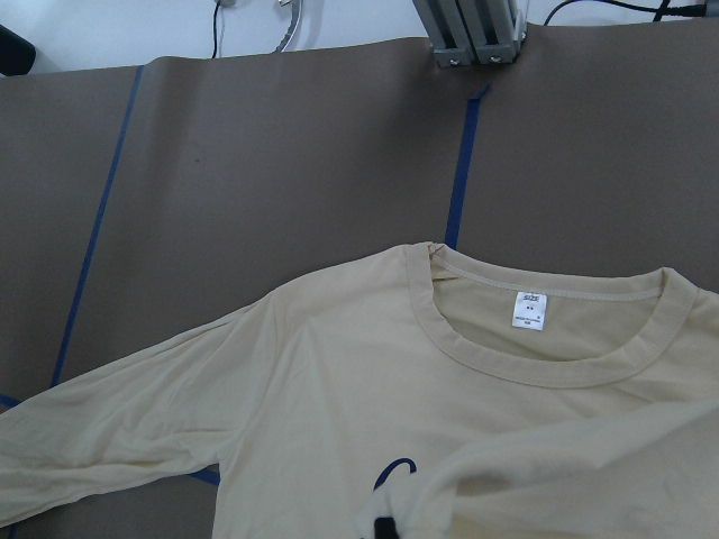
Looking at this photo, what's the depth of the spot at 134,125?
=> 23.0 inches.
How far away from the viewer does the spot at 684,421 sit?
=> 10.0 inches.
The spot at 324,285 from the spot at 134,125, distance?
=> 12.7 inches.
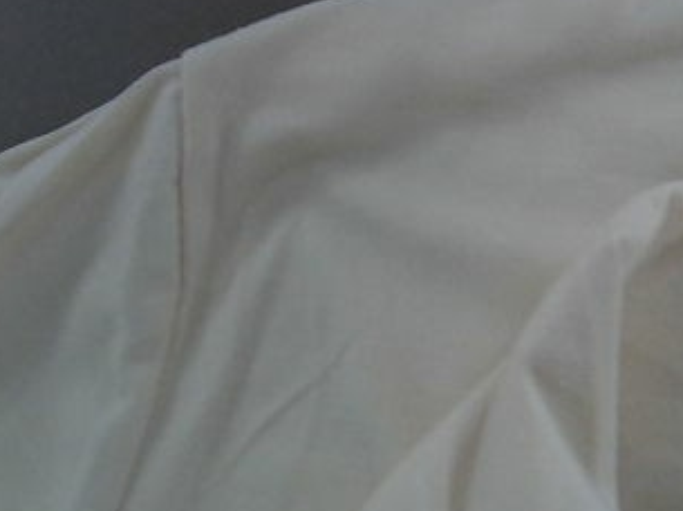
Looking at this photo, what's the depth of the spot at 101,133?
=> 8.6 inches.
How far away from the viewer does the spot at 115,267 sit?
=> 8.5 inches.
The spot at 115,267 from the spot at 101,133, distance?
=> 1.1 inches.
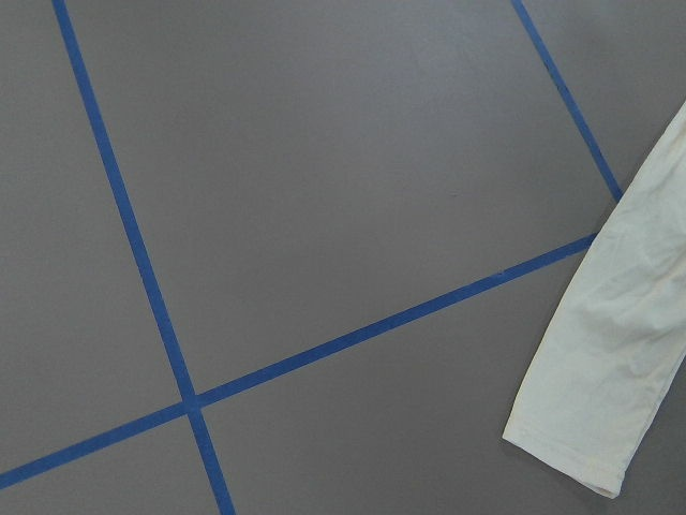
Looking at this photo, what's the depth of the spot at 334,90?
=> 17.1 inches.
How far away from the viewer does the spot at 129,200 sit?
=> 15.5 inches.
The spot at 587,109 from the spot at 334,90, distance?
=> 9.3 inches.
